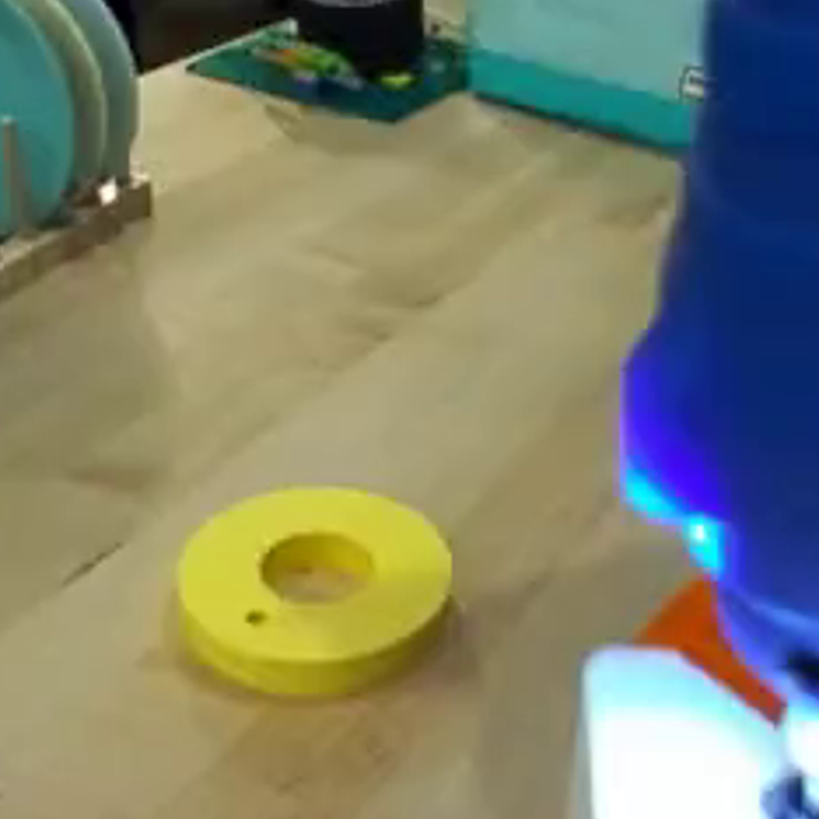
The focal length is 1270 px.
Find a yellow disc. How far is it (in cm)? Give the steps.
Location: (313, 568)
Edges: (180, 593), (446, 593)
Size in pixels = 446 - 180 = 266 px
Real size ≈ 8.3 cm
Depth = focal length * real size / size in pixels = 1270 * 8.3 / 266 = 39.6 cm
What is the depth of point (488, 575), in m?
0.44
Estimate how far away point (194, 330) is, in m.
0.56
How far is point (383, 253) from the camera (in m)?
0.64
